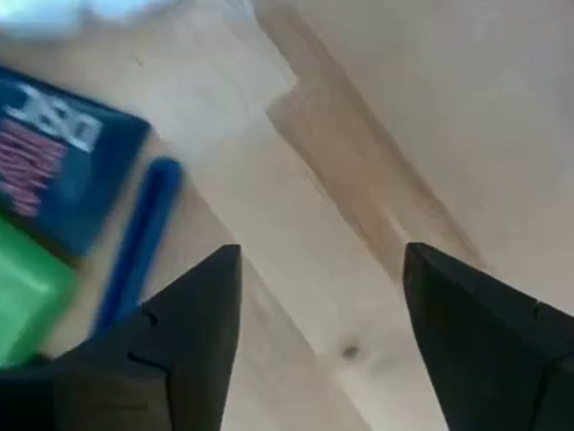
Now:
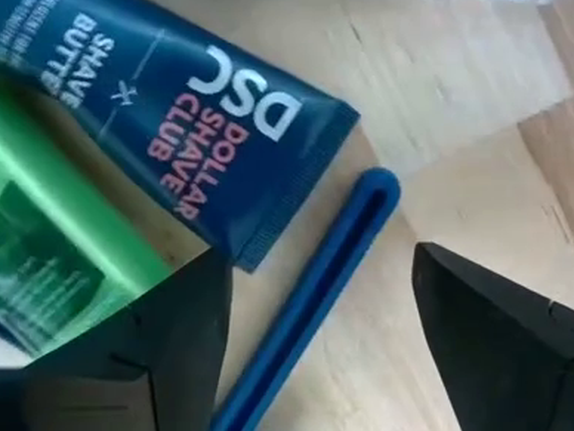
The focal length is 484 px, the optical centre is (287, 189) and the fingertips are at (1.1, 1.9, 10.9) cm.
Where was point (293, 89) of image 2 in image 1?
[93, 111]
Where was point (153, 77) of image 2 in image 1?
out of view
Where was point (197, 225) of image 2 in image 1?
[35, 221]
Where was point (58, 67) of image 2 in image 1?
out of view
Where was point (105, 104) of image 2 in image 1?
out of view
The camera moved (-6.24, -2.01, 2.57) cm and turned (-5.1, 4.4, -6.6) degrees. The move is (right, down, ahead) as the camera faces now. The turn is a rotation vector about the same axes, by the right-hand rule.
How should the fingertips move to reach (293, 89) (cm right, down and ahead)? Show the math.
In image 1: (93, 111)
Lens distortion: small
With the camera's turn undone = (93, 111) rotated by (5.1, -4.4, 6.6) degrees = (57, 37)
Disparity in x = 57 - 293 = -236 px
Pixels from centre = 57 - 287 = -230 px
Depth = (focal length * move right - pixels from centre * move ahead) / disparity = (484 * (-6.24) - (-230) * 2.57) / (-236) = (-3020.16 - (-591.1)) / (-236) = -2429.06 / (-236) = 10.3 cm
Right of the camera = (x - centre x) * depth / focal length = (293 - 287) * 10.3 / 484 = 0.1 cm
Down from the camera = (y - centre y) * depth / focal length = (89 - 189) * 10.3 / 484 = -2.1 cm
Offset = (right, down, depth) - fingertips = (0.1, -2.1, 10.3) - (1.1, 1.9, 10.9) = (-1.0, -4.0, -0.6) cm
If I closed now, would that point be between the fingertips? no
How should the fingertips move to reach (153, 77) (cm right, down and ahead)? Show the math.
In image 1: out of view, so can't triangulate
Depth ≈ 9.4 cm
Right of the camera = (x - centre x) * depth / focal length = (153 - 287) * 9.4 / 484 = -2.6 cm
Down from the camera = (y - centre y) * depth / focal length = (77 - 189) * 9.4 / 484 = -2.2 cm
Offset = (right, down, depth) - fingertips = (-2.6, -2.2, 9.4) - (1.1, 1.9, 10.9) = (-3.7, -4.1, -1.5) cm
If I closed now, would that point be between the fingertips? no
